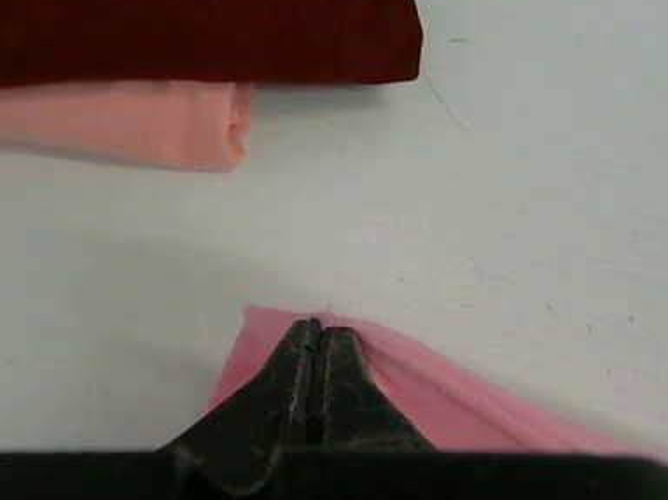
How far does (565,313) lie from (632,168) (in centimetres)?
8.2

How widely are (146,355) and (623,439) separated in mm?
186

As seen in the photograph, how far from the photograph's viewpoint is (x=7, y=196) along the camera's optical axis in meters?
0.26

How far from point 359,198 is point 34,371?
0.452ft

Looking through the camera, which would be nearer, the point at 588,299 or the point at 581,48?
the point at 588,299

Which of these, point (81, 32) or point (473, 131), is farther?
point (473, 131)

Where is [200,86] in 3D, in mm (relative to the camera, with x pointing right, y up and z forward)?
(-49, 60, 254)

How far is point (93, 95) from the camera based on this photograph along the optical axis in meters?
0.24

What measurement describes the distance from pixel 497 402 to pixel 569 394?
0.104 feet

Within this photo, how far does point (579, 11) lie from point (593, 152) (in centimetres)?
7.9

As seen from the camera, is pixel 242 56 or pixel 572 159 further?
pixel 572 159

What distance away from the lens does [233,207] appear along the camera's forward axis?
27.1cm

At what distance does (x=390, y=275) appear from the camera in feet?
0.90

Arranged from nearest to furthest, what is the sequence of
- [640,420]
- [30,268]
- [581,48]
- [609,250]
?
[30,268] < [640,420] < [609,250] < [581,48]

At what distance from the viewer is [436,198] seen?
288 mm

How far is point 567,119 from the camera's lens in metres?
0.31

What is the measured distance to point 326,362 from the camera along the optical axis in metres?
0.12

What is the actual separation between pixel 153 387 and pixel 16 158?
4.05 inches

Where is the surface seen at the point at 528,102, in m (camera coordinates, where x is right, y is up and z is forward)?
(0.090, 0.068, 0.314)

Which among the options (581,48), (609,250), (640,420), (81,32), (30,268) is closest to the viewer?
(81,32)

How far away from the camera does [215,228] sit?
0.877 feet

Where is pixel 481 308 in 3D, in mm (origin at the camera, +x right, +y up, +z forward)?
(60, -24, 275)

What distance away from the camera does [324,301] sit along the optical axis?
0.26 metres
